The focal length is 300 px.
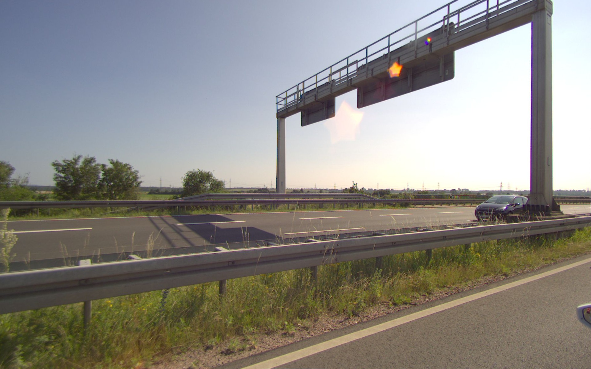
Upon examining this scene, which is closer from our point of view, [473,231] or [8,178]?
[473,231]

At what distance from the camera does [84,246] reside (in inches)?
315

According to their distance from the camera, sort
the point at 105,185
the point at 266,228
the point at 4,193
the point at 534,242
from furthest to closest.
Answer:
the point at 105,185 → the point at 4,193 → the point at 266,228 → the point at 534,242

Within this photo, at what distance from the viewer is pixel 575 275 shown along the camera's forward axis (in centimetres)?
542

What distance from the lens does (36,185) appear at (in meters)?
18.9

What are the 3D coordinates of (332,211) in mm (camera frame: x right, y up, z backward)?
(2188, -1504, -18944)

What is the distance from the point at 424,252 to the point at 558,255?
4.09m

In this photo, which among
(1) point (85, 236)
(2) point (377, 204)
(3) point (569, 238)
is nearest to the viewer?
(3) point (569, 238)

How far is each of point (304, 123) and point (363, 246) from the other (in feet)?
53.7

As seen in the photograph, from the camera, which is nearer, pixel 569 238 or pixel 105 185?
pixel 569 238

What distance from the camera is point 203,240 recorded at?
30.0 ft

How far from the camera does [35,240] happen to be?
8471 millimetres

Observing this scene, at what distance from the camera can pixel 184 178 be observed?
20.6m

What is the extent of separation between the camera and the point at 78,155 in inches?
805

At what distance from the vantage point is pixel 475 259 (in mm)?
5832

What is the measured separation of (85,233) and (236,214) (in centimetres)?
698

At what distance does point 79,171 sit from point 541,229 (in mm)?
23614

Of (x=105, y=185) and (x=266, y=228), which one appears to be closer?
(x=266, y=228)

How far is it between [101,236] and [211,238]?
3.26 m

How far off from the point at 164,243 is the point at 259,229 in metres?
3.60

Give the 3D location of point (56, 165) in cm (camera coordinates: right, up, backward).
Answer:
(-1572, 133, -1975)

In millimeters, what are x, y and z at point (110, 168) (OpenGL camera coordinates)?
(-13461, 1274, -21836)

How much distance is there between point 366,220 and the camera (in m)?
15.1
